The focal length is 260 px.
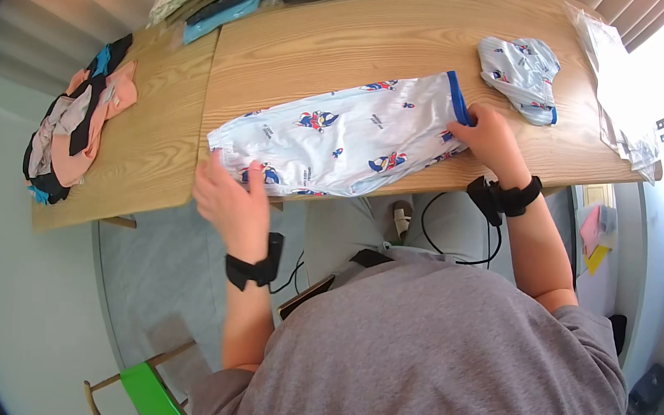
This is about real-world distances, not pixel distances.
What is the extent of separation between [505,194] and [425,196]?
1.082ft

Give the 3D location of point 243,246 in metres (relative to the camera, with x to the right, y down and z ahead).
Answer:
(-0.109, 0.048, 0.305)

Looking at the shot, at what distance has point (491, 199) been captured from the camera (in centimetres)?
29.5

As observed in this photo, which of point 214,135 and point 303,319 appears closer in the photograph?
point 303,319

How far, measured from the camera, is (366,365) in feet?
0.56

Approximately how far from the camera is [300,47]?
0.39 meters

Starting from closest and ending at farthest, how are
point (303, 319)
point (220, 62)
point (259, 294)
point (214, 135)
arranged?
point (303, 319)
point (259, 294)
point (214, 135)
point (220, 62)

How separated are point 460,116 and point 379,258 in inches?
10.46

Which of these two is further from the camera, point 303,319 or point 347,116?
point 347,116

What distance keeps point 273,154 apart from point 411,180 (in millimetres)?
201

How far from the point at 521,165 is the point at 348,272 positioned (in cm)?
34.0

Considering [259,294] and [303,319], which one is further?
[259,294]

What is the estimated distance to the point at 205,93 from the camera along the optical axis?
0.42 metres

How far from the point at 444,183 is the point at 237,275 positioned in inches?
12.09

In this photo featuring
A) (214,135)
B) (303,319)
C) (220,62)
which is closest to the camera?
(303,319)

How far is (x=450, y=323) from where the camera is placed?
0.18m

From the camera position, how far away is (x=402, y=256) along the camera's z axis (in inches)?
17.01

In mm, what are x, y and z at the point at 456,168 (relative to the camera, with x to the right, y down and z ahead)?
(179, -56, 343)

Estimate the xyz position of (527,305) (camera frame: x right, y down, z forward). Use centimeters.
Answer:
(18.2, 9.5, 18.1)

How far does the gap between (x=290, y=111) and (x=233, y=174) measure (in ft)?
0.42

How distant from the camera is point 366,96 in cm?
35.9

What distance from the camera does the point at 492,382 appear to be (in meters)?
0.12

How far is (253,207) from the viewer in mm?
311
